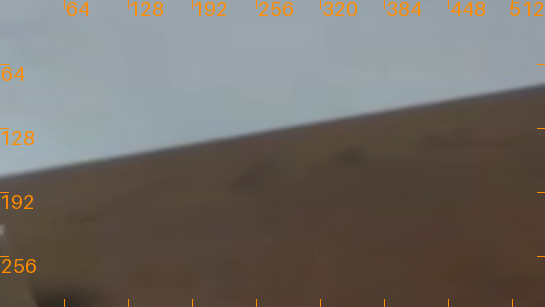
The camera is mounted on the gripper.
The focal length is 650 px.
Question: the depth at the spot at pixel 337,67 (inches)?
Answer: 24.2

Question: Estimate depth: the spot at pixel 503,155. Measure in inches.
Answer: 21.2

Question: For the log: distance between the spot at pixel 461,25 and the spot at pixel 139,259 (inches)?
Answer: 14.2

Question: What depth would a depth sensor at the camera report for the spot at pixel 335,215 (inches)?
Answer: 19.4

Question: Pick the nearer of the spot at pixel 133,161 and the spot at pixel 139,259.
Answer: spot at pixel 139,259

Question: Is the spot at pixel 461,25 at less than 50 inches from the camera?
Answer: yep

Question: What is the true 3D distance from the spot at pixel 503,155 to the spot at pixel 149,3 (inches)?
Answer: 12.7

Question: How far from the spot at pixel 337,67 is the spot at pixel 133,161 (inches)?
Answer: 8.4

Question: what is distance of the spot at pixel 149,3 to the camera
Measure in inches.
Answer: 22.3

